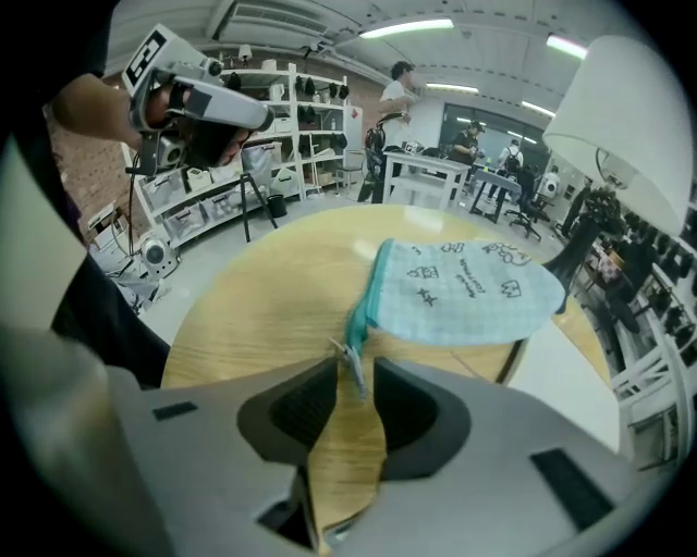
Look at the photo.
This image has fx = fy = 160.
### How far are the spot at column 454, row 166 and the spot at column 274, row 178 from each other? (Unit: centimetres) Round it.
I'd say 221 cm.

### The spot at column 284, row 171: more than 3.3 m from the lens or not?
No

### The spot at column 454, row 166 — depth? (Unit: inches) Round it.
The camera is 35 in from the spot at column 454, row 166.

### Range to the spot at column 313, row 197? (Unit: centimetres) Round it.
Around 256 cm.

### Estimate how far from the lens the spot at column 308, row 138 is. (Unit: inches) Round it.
Estimated at 79 in.

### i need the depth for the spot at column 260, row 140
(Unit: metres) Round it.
Roughly 1.60 m from the viewpoint.

